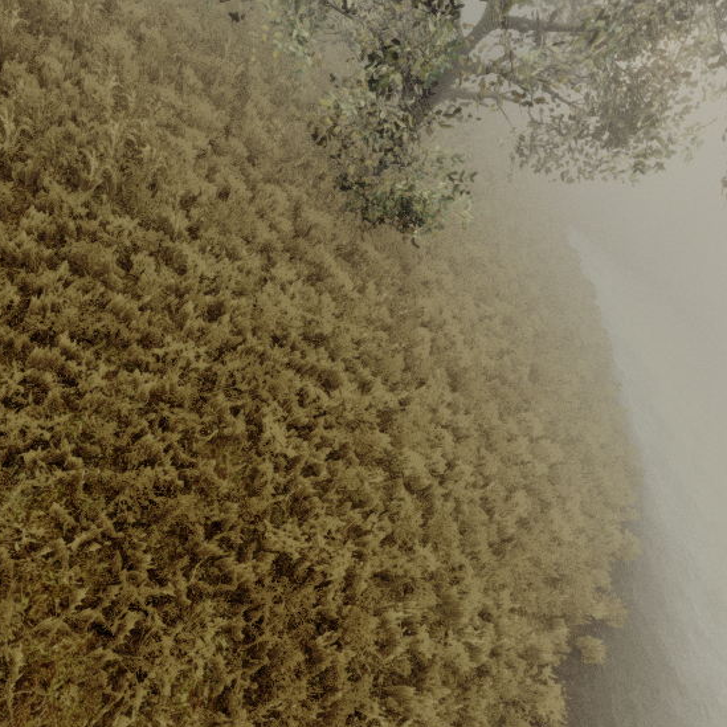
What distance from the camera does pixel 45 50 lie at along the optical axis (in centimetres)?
652

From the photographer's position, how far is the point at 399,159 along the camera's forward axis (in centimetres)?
763

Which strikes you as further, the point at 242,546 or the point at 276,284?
the point at 276,284

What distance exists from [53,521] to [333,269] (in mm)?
5976

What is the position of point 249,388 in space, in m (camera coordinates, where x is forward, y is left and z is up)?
(5.43, 1.48, -0.33)

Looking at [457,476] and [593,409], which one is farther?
[593,409]

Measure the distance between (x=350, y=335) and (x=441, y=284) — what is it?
5.02 m

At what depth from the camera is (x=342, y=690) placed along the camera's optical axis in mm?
4437

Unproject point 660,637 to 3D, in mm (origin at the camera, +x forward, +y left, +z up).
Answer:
(10541, -7330, -6808)

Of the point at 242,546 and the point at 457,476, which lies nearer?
the point at 242,546

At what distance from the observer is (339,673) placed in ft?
14.8

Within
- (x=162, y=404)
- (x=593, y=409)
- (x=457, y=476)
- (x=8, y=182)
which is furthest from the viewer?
(x=593, y=409)

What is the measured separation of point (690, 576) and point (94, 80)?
20111 mm

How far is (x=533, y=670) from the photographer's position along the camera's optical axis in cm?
649

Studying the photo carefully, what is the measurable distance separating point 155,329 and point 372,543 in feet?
13.3

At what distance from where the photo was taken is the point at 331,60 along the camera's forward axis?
1438 centimetres

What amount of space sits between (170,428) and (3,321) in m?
1.94

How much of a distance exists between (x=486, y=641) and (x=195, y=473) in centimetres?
489

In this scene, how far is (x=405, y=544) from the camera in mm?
6501

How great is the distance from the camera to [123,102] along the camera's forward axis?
262 inches

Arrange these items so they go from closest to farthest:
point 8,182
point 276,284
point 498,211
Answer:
point 8,182 → point 276,284 → point 498,211

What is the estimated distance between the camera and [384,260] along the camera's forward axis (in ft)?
33.2

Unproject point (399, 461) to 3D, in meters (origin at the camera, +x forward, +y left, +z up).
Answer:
(7.02, -0.58, -1.64)
